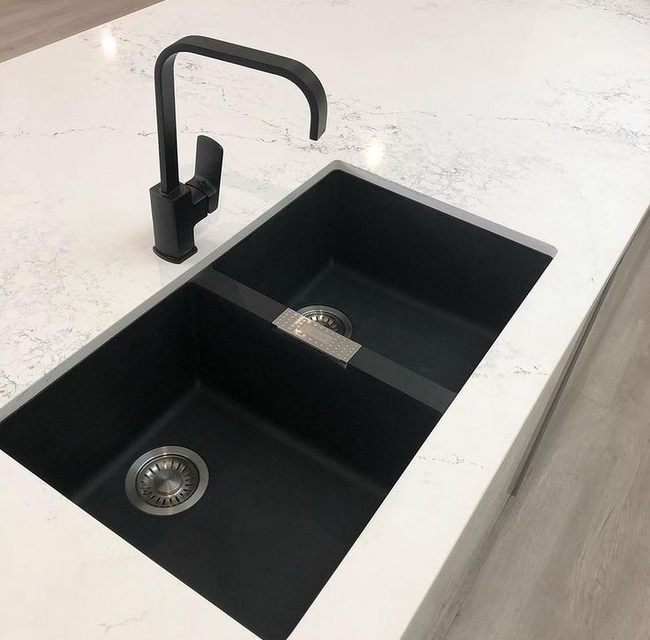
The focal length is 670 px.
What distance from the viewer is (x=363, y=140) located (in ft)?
4.09

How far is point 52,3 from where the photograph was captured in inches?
153

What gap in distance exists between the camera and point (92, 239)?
984 millimetres

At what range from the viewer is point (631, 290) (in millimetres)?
2443

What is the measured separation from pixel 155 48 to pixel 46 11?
291cm

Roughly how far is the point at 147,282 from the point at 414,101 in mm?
721

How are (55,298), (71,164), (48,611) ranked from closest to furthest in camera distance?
(48,611)
(55,298)
(71,164)

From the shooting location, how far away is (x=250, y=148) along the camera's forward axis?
120cm

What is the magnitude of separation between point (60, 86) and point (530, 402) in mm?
1045

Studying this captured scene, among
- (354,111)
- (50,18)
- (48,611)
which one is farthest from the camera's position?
(50,18)

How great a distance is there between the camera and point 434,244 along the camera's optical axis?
1.19 meters

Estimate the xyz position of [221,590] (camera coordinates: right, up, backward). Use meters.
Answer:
(-0.14, -0.36, -0.89)

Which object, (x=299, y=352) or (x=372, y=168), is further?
(x=372, y=168)

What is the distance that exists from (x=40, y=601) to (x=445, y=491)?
0.41 m

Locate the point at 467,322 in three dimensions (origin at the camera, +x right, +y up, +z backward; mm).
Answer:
(271, -5, -1271)

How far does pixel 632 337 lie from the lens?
228 centimetres

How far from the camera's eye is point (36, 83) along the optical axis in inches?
50.4

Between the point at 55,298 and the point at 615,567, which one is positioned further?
the point at 615,567

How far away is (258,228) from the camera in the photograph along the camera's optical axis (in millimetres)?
1070

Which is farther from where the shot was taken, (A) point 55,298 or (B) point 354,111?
(B) point 354,111

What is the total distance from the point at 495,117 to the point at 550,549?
1.09m

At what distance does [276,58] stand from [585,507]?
1.55 metres

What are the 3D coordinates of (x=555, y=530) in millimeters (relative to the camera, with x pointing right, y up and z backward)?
(608, -556, -1761)
